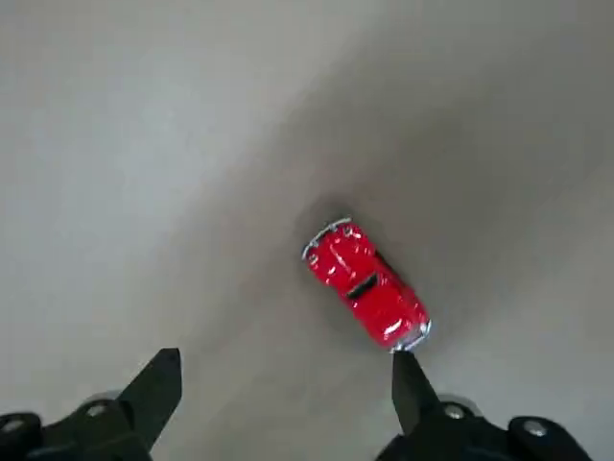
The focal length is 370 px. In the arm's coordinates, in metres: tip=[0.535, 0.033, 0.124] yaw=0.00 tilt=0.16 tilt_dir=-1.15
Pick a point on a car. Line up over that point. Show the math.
Car: pixel (366, 284)
Spot straight below the gripper: (289, 257)
Error right in the image ≈ 0.051 m
Error up in the image ≈ -0.010 m
Image right, in the arm's axes = (cos(yaw), sin(yaw)) = (cos(0.00), sin(0.00)) = (1.000, 0.000)
Image up, in the arm's axes = (-sin(yaw), cos(yaw)) = (0.000, 1.000)
Move = error right × image right + error up × image up = 0.051 × (1.000, 0.000) + (-0.010) × (0.000, 1.000) = (0.051, -0.010) m
Target = tip + move = (0.535, 0.033) + (0.051, -0.010) = (0.586, 0.023) m
Length of the move = √(0.051² + (-0.010)²) = 0.052 m
Lined up before the move (within 0.02 m)? 0.052 ≥ 0.02, so no
